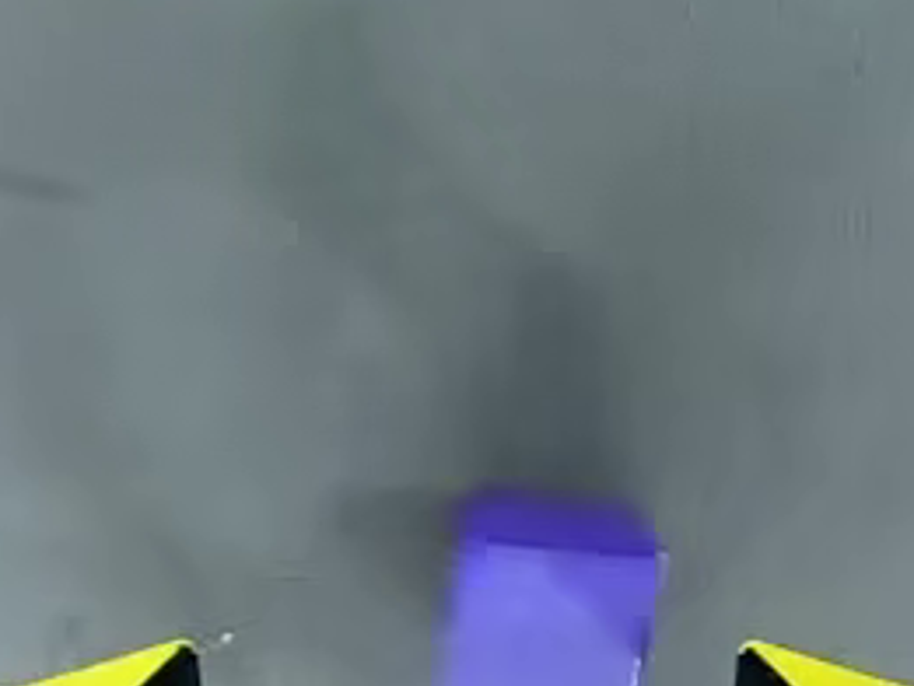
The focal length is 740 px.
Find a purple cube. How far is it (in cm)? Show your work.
Location: (548, 614)
Endpoints: (444, 602), (653, 630)
Size in pixels = √((653 - 444)² + (630 - 602)²) = 211 px
Real size ≈ 3.0 cm
Depth = focal length × real size / size in pixels = 740 × 3.0 / 211 = 10.5 cm
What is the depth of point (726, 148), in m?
0.12
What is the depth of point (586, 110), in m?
0.12
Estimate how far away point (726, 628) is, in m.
0.13
